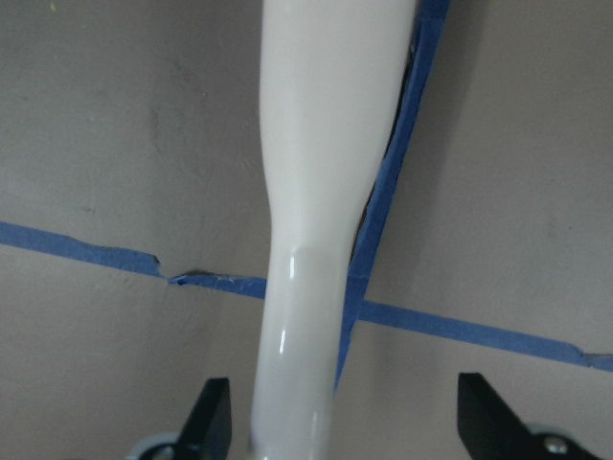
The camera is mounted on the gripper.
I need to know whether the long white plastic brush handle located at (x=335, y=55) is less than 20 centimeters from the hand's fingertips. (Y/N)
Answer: Y
